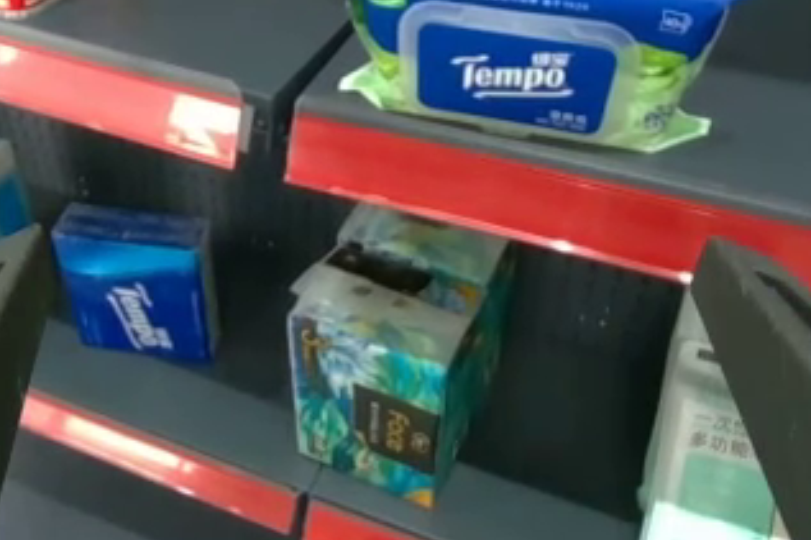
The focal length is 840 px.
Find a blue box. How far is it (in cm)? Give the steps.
Pixel: (136, 287)
Edge pixels: (125, 350), (141, 210)
Span in the image = √((141 - 125)² + (350 - 210)²) = 141 px
Physical span ≈ 13.2 cm
Depth = focal length · physical span / span in the image = 840 · 13.2 / 141 = 78.6 cm
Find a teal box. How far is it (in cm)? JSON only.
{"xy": [395, 362], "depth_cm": 58.3}
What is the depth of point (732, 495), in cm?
61.8
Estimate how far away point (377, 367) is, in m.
0.595
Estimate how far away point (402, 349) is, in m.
0.578
